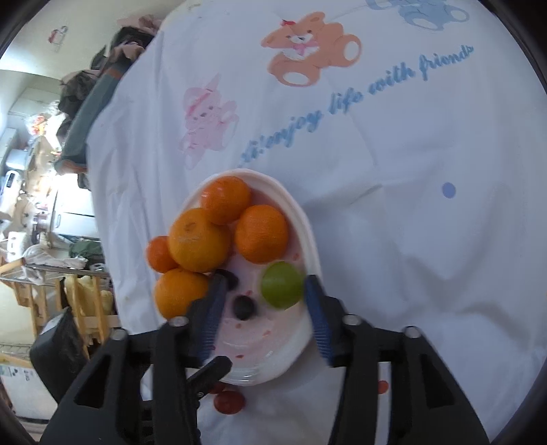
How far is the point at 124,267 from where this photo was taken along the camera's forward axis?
0.310m

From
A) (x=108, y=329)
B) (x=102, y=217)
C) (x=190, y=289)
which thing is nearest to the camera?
(x=190, y=289)

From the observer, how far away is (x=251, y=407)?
0.515 feet

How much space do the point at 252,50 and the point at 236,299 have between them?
30.0 centimetres

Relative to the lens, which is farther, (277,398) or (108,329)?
(108,329)

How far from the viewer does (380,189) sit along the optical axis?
121mm

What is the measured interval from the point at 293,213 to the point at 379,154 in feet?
0.243

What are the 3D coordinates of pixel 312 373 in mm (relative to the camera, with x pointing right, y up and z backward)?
(35, -107, -125)

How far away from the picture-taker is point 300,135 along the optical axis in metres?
0.164

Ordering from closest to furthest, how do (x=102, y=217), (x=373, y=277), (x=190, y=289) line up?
(x=373, y=277) < (x=190, y=289) < (x=102, y=217)

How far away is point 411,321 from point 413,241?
5.2 cm

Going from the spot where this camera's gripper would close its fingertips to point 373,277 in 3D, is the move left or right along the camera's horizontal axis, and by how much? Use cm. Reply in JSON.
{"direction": "right", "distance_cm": 6.8}

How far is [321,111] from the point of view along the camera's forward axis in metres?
0.153

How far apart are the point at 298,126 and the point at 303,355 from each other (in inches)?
7.26

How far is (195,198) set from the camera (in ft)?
0.714

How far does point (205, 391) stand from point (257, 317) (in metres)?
0.082

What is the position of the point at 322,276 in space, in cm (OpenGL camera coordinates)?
(4.0, -3.4, -14.0)

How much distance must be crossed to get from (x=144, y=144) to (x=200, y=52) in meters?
0.213

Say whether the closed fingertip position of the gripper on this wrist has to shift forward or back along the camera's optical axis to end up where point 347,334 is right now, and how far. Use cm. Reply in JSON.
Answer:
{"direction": "back", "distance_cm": 5.7}

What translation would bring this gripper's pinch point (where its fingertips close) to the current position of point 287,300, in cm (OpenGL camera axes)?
(1.4, -1.4, -1.1)

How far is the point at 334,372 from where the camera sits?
11.6cm

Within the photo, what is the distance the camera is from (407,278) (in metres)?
0.106

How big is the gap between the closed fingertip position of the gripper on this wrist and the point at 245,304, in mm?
52

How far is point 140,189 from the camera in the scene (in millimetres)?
322

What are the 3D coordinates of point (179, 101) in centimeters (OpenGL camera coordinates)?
(-14.7, 21.6, -29.5)

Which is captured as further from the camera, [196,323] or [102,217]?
[102,217]

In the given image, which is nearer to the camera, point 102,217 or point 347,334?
point 347,334
